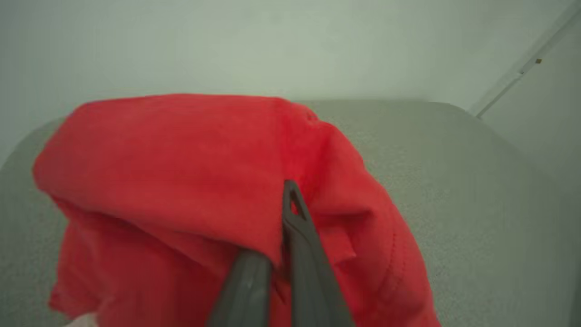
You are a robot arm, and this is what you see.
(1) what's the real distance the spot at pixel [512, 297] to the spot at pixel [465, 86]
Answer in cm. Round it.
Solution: 54 centimeters.
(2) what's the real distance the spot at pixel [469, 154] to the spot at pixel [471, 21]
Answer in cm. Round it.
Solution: 26 centimeters.
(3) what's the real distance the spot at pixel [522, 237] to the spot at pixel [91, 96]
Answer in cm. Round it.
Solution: 64 centimeters.
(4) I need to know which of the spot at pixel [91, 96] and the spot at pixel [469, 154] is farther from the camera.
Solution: The spot at pixel [469, 154].
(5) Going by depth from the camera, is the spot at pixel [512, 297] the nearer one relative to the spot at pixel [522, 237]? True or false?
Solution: True.
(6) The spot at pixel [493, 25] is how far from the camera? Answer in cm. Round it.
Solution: 43 centimeters.
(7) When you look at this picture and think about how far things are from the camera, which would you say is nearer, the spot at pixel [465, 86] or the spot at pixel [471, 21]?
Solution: The spot at pixel [471, 21].
